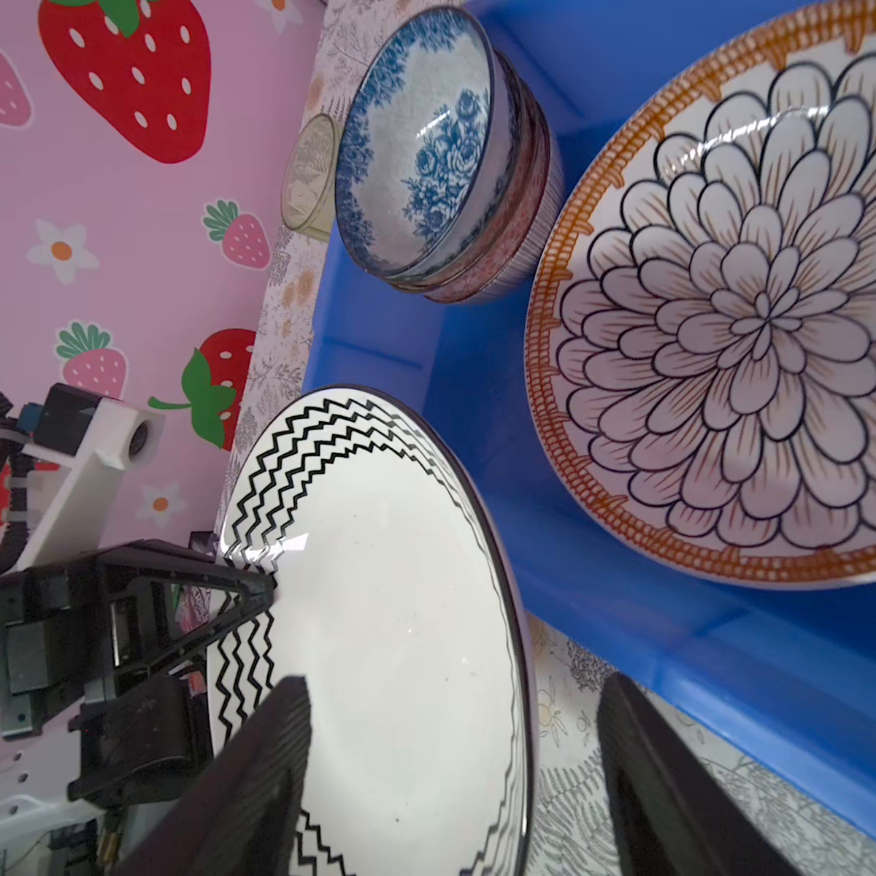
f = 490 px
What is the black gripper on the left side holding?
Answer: A white plate with black zigzags
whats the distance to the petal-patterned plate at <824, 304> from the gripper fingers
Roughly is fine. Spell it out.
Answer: Twenty centimetres
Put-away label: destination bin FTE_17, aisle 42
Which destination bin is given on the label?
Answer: FTE_17
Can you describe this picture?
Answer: Patterned dishes and stacked bowls sit in and around a plastic container on a floral cloth, with robot gripper parts at the edges.
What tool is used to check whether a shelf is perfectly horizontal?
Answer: A spirit level
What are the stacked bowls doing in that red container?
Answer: The container with the stacked bowls is blue, not red.
